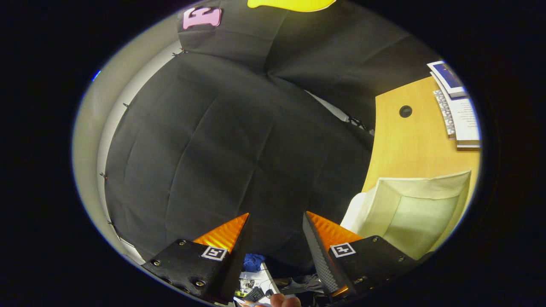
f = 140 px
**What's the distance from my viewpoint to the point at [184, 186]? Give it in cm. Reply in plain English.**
The depth of the point at [184, 186] is 58.7 centimetres.

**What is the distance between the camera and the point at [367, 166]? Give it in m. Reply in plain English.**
From the lens, the point at [367, 166] is about 0.878 metres away.

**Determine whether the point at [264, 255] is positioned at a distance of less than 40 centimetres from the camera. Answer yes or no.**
No

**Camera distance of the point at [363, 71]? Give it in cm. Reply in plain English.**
From the viewpoint of this photo, the point at [363, 71] is 39.3 centimetres away.

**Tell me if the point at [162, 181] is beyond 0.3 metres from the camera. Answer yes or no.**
Yes

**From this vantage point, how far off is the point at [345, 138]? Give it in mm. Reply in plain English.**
Seen from the camera, the point at [345, 138] lies at a depth of 814 millimetres.

